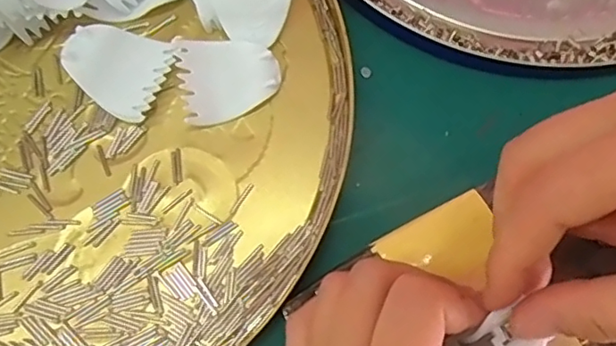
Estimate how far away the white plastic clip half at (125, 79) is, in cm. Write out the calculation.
Endpoints: (66, 40), (160, 89)
Physical size ≈ 4.8 cm
Apparent size = √((160 − 66)² + (89 − 40)²) = 106 px
Focal length ≈ 590 px
Depth = focal length × physical size ÷ apparent size = 590 × 4.8 ÷ 106 = 26.7 cm
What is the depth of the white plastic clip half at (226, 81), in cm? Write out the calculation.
Endpoints: (177, 75), (281, 75)
Physical size ≈ 4.8 cm
Apparent size = 281 − 177 = 104 px
Depth = focal length × physical size ÷ apparent size = 590 × 4.8 ÷ 104 = 27.2 cm
